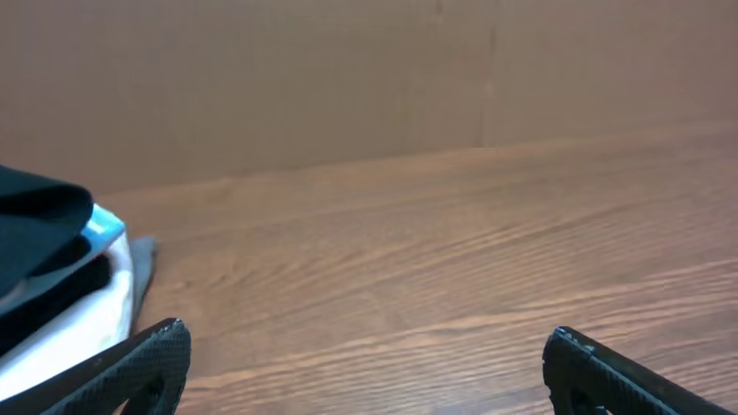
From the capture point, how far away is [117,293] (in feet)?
0.99

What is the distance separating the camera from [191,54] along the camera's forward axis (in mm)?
495

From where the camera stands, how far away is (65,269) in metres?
0.26

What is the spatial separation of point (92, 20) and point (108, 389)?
1.797 ft

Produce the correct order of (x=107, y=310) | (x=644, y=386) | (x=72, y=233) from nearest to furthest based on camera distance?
(x=644, y=386)
(x=72, y=233)
(x=107, y=310)

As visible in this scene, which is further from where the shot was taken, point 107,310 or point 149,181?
point 149,181

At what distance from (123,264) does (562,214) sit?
0.48 meters

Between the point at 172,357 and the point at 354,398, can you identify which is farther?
the point at 354,398

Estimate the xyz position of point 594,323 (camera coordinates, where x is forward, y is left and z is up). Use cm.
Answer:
(31.5, -19.0, -9.7)

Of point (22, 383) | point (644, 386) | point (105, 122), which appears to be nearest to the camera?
point (644, 386)

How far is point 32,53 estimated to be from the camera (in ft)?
1.49

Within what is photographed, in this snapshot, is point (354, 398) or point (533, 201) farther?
point (533, 201)

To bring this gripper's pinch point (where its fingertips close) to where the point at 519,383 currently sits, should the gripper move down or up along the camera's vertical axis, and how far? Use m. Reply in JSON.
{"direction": "down", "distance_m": 0.093}

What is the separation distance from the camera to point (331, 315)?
33.4cm

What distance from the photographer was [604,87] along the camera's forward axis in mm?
682

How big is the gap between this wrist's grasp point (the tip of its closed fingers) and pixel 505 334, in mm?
251

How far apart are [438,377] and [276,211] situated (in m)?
0.31

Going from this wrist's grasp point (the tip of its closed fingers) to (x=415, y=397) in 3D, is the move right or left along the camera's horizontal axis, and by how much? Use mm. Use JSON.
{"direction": "right", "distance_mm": 33}

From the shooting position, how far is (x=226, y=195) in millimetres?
541

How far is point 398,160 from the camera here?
0.63 m

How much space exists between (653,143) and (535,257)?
45.6 cm

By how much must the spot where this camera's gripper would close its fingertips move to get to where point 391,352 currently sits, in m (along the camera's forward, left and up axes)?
(0.202, -0.018, -0.080)

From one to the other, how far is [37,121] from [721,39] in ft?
3.70

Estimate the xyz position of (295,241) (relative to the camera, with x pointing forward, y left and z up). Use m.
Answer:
(0.435, 0.086, -0.038)

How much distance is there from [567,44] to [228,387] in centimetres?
69.1

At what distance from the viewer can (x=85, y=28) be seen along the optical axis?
0.45 metres

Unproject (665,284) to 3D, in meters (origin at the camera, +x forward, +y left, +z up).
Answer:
(0.352, -0.281, -0.072)
